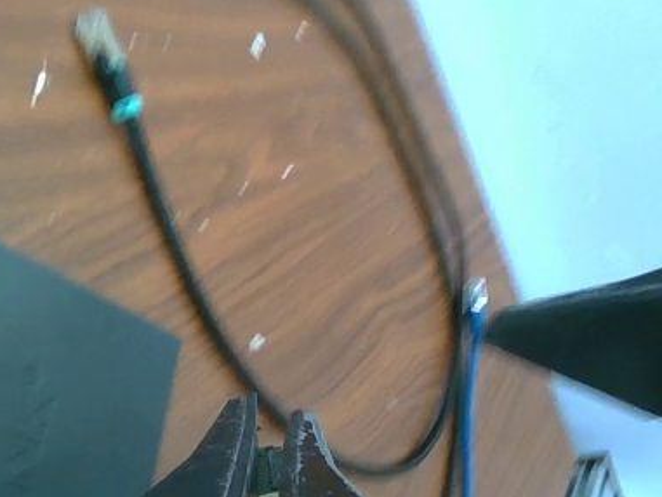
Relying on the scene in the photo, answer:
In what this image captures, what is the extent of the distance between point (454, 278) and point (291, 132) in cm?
20.0

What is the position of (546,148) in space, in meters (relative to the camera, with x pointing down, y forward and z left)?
(-0.095, 0.666, -0.207)

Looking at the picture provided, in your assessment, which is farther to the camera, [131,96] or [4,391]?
[131,96]

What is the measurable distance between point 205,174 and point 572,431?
563 mm

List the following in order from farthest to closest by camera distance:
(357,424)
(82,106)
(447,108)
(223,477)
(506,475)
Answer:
(447,108) > (506,475) > (357,424) > (82,106) > (223,477)

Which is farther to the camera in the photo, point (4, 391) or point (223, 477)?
point (4, 391)

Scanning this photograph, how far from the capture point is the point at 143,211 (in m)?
0.294

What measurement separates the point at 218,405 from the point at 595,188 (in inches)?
19.02

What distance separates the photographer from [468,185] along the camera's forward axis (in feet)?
2.032

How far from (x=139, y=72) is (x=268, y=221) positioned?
0.322 feet

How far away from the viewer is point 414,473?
41.1 centimetres

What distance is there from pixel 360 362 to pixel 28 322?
0.225 m

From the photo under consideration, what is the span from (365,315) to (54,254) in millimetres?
211

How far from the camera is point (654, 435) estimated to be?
2.267 ft

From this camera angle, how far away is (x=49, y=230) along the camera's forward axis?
253 mm

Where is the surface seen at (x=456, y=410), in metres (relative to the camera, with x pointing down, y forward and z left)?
(0.116, 0.477, -0.089)

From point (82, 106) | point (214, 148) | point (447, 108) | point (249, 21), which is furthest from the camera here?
point (447, 108)

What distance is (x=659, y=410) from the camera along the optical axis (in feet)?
0.704

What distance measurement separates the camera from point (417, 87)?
0.583m

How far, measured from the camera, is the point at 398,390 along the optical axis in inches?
16.69

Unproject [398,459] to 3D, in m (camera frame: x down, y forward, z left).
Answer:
(0.128, 0.402, -0.041)

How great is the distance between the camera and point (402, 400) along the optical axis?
424mm

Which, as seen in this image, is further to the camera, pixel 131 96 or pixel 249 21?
pixel 249 21
